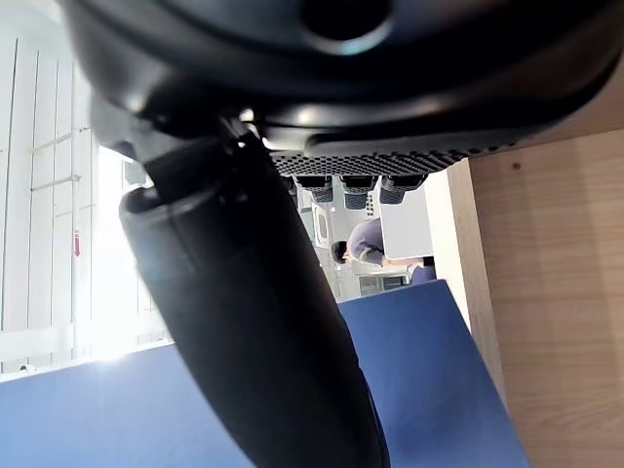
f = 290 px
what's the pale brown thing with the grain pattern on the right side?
a wooden panel or board
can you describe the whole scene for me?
a black robot gripper or hand-held tool fills much of the view, close to the camera. behind it there's a flat blue surface and a light wooden panel on the right. the view looks tilted, with a bright white area on the left and a person in the background of what seems to be an indoor room.
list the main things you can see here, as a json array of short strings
["black gripper", "blue flat surface", "light wooden panel", "person in the background", "white wall or ceiling with lines"]
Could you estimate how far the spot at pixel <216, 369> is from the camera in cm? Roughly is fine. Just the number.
6
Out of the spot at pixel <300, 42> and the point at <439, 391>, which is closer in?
spot at pixel <300, 42>
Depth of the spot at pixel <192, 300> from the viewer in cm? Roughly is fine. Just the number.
6
